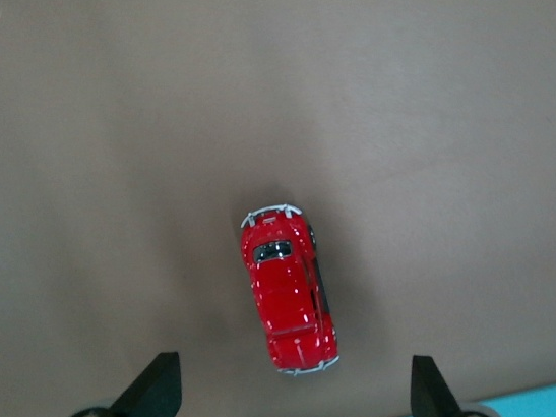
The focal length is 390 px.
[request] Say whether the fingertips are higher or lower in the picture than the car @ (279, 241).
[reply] lower
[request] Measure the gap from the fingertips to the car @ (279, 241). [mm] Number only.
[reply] 90
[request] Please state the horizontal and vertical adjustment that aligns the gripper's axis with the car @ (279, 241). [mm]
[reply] left by 17, then up by 39
